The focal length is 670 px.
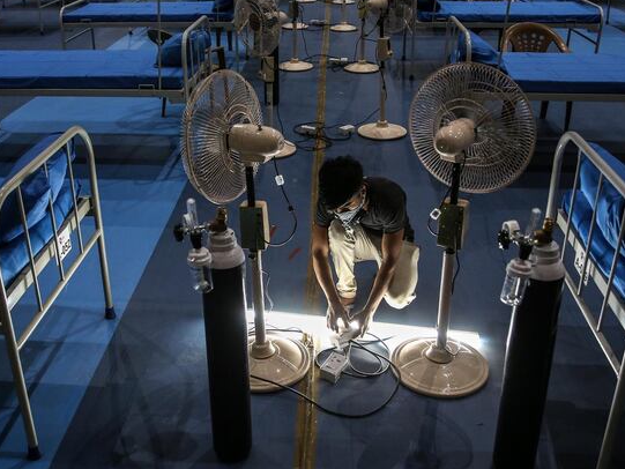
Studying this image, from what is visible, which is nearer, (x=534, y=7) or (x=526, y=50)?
(x=526, y=50)

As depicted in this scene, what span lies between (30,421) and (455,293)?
2101 millimetres

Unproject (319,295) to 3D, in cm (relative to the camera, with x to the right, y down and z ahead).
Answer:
(4, 32, 349)

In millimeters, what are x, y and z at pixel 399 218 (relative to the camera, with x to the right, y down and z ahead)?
(357, -65, 2756)

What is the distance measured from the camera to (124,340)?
3160 mm

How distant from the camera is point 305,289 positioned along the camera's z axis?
356 cm

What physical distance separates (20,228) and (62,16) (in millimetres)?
5029

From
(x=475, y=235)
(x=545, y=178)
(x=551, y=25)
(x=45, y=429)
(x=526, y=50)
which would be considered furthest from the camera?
(x=551, y=25)

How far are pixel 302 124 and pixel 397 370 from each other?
3442 millimetres

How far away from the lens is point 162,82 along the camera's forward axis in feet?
16.1

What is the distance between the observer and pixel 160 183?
4849mm

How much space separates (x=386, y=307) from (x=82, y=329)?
4.90 feet

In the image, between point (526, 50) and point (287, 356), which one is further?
point (526, 50)

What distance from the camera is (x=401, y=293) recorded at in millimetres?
3289

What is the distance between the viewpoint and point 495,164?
2.51 m

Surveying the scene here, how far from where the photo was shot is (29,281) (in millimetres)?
2621

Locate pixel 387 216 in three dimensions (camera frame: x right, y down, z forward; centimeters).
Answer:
(31, -7, 277)

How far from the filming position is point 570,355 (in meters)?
3.06

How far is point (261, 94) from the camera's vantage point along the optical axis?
6.97 metres

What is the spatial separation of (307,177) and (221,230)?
2.74 meters

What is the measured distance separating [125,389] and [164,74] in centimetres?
279

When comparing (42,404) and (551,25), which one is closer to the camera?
(42,404)

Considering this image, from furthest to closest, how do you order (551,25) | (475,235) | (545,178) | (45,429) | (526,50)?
(551,25) > (526,50) > (545,178) > (475,235) > (45,429)
